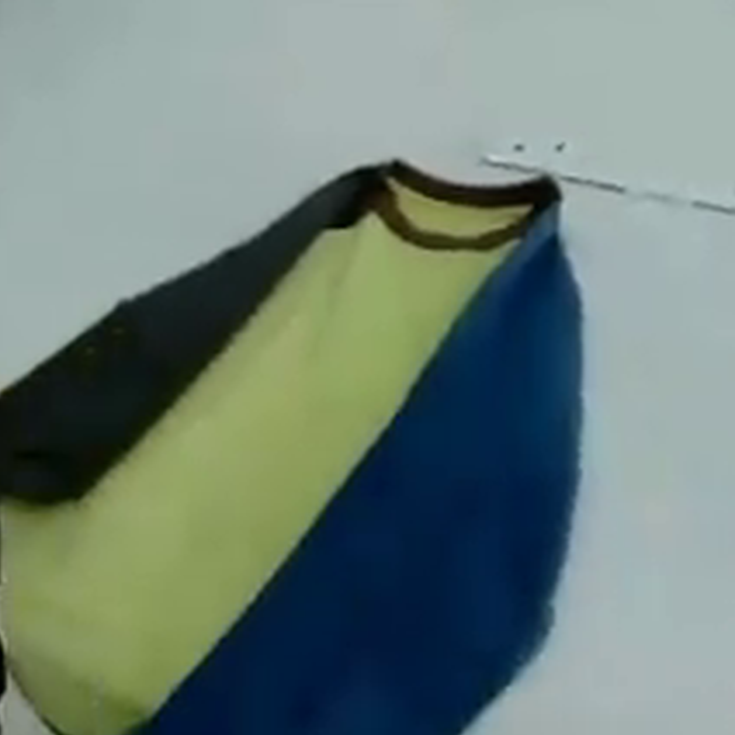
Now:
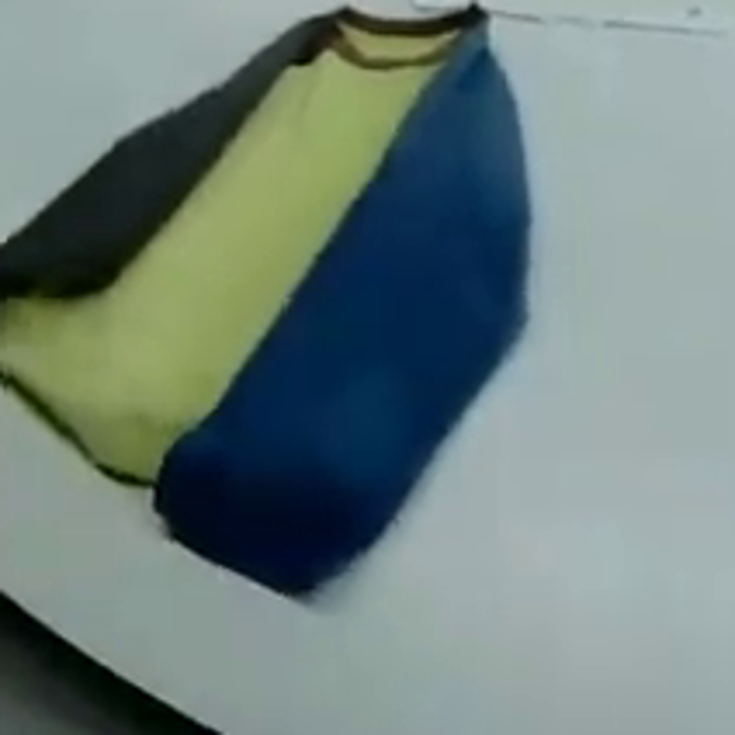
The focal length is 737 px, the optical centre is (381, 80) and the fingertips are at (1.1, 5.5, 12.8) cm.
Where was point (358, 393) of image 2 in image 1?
[338, 710]
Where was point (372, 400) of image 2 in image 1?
[353, 721]
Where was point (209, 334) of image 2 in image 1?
[185, 586]
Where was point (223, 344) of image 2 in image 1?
[199, 605]
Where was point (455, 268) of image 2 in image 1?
[479, 540]
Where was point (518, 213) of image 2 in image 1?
[564, 467]
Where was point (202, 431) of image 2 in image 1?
[155, 722]
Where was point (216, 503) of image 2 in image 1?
out of view
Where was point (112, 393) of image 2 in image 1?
[66, 644]
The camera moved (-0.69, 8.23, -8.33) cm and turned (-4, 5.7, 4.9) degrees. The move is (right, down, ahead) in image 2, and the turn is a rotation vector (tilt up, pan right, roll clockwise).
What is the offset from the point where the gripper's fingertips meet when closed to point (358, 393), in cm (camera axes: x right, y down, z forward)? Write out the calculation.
Match in image 1: (338, 710)
Lens distortion: too large to triangulate
Depth ≈ 29.2 cm
Right of the camera ≈ -1.0 cm
Down from the camera ≈ 13.3 cm
From the fingertips = (right, down, depth) − fingertips = (-1.0, 13.3, 29.2) − (1.1, 5.5, 12.8) = (-2.1, 7.8, 16.4) cm
Between the fingers? no
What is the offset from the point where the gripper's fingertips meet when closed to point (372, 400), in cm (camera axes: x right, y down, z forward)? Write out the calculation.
Match in image 1: (353, 721)
Lens distortion: too large to triangulate
Depth ≈ 28.9 cm
Right of the camera ≈ -0.4 cm
Down from the camera ≈ 13.5 cm
From the fingertips = (right, down, depth) − fingertips = (-0.4, 13.5, 28.9) − (1.1, 5.5, 12.8) = (-1.5, 8.0, 16.1) cm
Between the fingers? no
